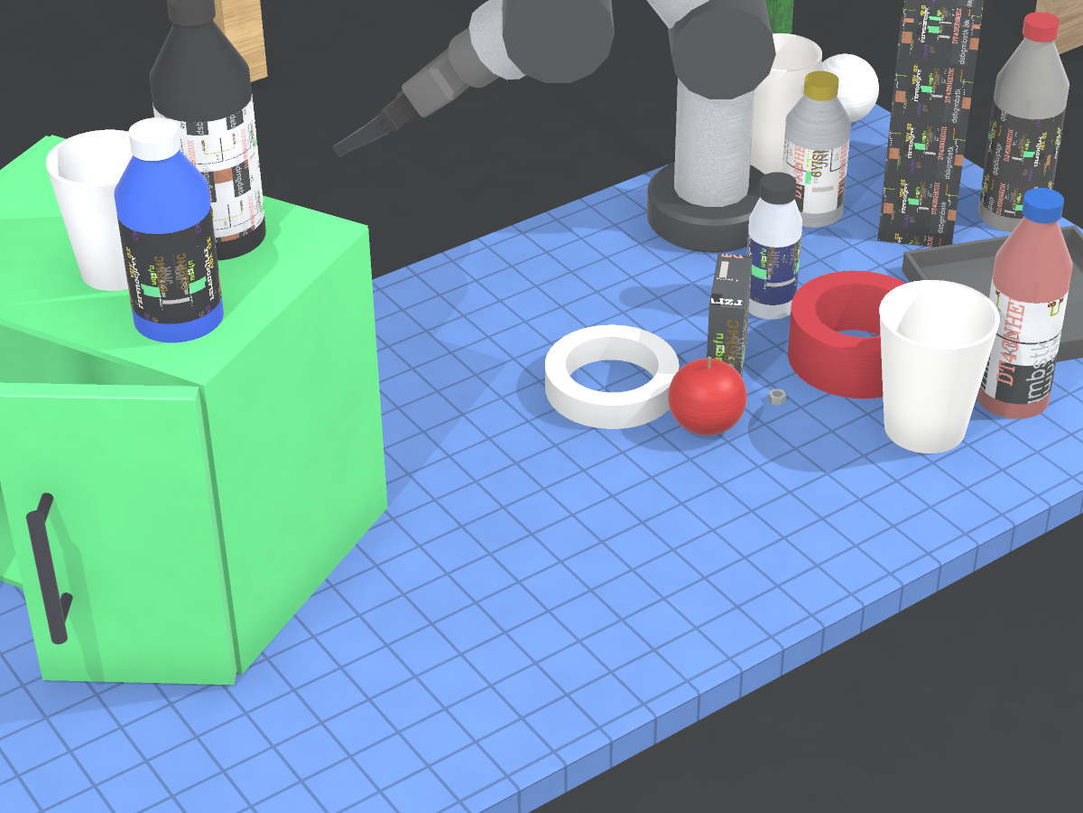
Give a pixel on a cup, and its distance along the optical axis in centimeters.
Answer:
[933, 375], 163.4 centimeters

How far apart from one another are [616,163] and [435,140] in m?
0.34

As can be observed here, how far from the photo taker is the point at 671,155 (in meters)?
3.81

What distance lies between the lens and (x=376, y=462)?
160.8cm

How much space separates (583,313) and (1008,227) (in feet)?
1.33

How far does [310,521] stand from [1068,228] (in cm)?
77.4

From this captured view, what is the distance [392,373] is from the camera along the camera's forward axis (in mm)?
1782

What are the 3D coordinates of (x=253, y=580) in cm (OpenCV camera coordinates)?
(-19.9, 12.0, 148.3)

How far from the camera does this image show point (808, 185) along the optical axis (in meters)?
1.92

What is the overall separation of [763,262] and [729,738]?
3.447ft

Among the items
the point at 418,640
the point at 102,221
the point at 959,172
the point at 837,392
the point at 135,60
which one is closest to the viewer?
the point at 102,221

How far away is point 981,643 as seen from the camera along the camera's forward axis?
9.299 ft

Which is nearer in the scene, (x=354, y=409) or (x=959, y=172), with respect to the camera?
(x=354, y=409)

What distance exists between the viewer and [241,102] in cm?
140.4

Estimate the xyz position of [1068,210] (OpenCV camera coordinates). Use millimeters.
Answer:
(898, -333, 3656)

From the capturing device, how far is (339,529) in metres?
1.58

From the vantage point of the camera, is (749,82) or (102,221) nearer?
(102,221)

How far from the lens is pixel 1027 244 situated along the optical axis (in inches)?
64.64
